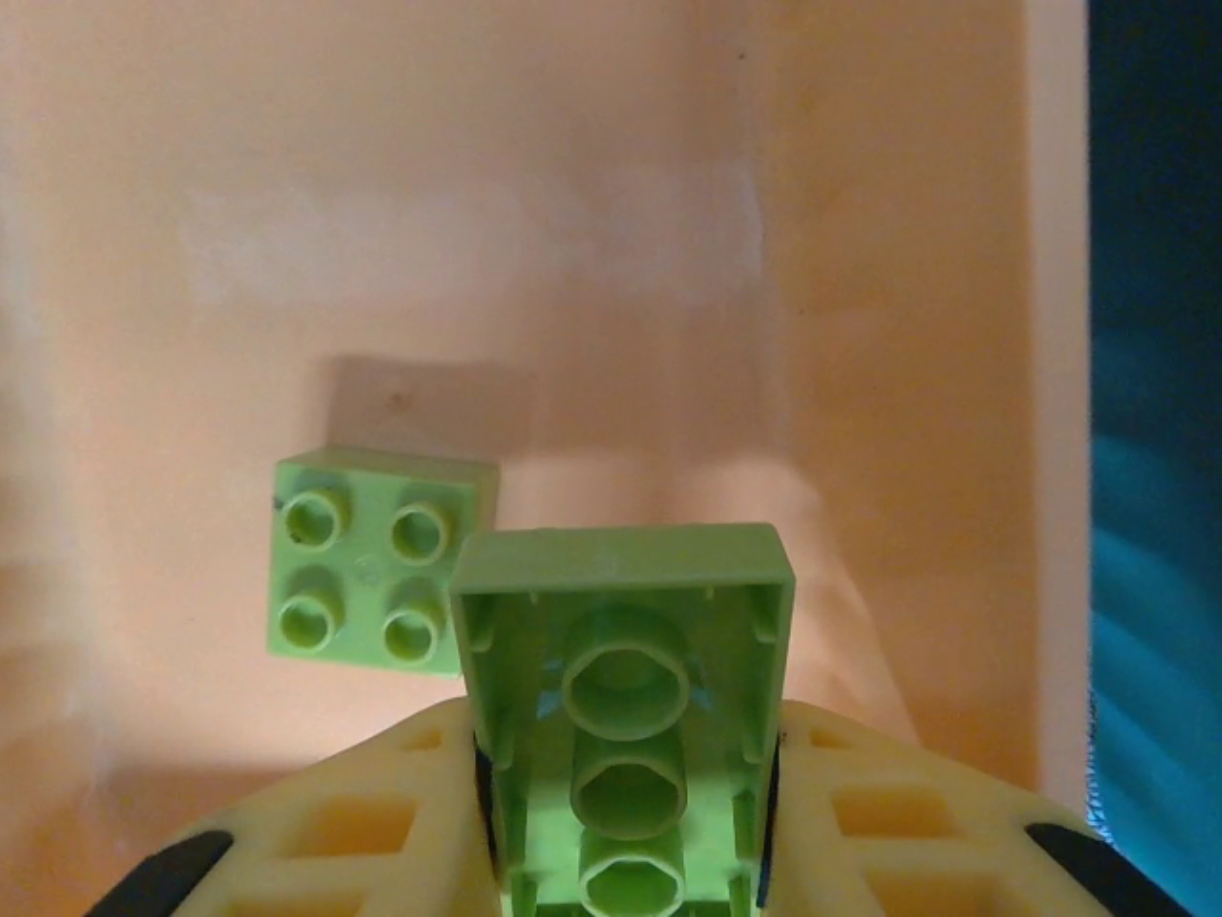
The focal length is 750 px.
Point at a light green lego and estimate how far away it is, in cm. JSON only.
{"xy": [621, 650], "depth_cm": 7.6}
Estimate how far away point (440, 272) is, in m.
0.13
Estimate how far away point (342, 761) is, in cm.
7.5
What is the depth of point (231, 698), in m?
0.14
